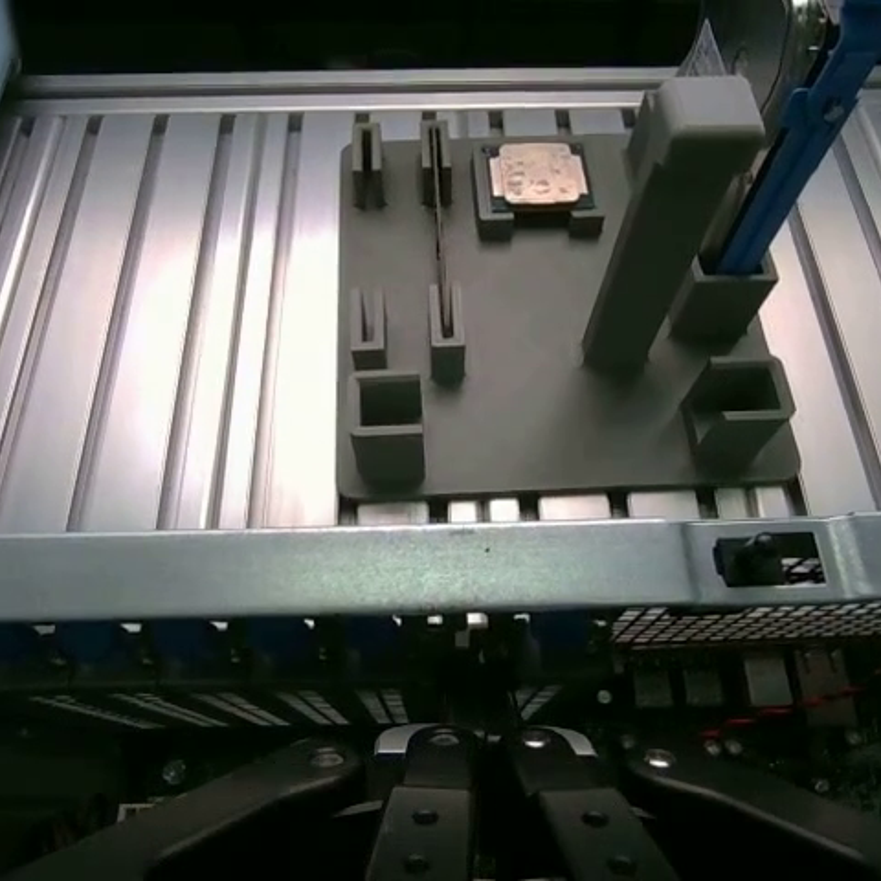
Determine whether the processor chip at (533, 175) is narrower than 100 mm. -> yes
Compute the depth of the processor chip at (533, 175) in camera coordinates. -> ~15.2 in
